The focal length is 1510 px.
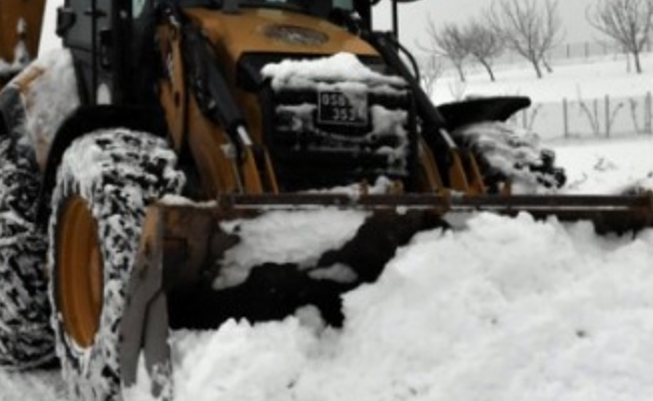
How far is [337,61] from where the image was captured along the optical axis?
6.69m

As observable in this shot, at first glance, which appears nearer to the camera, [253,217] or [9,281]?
[253,217]

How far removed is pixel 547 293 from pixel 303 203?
3.33 ft

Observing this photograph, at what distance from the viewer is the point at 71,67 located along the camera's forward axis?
27.0ft

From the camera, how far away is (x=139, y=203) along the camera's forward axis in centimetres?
624

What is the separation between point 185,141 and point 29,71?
2.06 meters

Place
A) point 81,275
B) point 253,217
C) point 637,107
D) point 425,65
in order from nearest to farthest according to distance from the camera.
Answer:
1. point 253,217
2. point 81,275
3. point 637,107
4. point 425,65

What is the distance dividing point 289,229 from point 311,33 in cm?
149

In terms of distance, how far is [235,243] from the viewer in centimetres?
591

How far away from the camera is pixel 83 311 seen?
23.3 ft

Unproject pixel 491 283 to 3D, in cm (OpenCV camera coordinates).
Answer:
(64, 32, 582)

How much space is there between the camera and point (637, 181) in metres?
7.03

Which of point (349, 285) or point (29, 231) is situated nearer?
point (349, 285)

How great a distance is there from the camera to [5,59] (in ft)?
31.1

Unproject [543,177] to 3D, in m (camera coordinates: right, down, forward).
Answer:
(1.04, -0.11, 7.24)

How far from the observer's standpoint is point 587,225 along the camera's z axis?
6.34 metres

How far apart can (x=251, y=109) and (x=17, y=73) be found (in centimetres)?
323

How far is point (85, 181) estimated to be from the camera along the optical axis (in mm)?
6524

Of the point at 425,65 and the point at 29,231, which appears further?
the point at 425,65

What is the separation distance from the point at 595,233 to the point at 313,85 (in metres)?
1.37

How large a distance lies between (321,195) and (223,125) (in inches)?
29.6

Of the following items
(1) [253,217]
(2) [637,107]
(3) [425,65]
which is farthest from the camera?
(3) [425,65]

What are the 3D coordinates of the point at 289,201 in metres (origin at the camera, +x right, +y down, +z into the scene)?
(-0.14, 0.00, 5.92)
